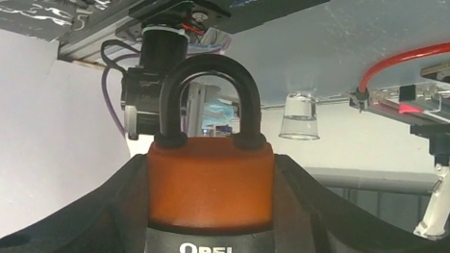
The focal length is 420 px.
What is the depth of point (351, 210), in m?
0.091
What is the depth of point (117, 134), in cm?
85.0
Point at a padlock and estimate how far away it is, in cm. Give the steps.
Position in the image: (211, 172)
Endpoints: (148, 163), (273, 163)
Size in the image = 273 − 148 = 125 px
Real size ≈ 4.1 cm
Distance = focal length × real size / size in the image = 420 × 4.1 / 125 = 13.8 cm
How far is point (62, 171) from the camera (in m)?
0.776
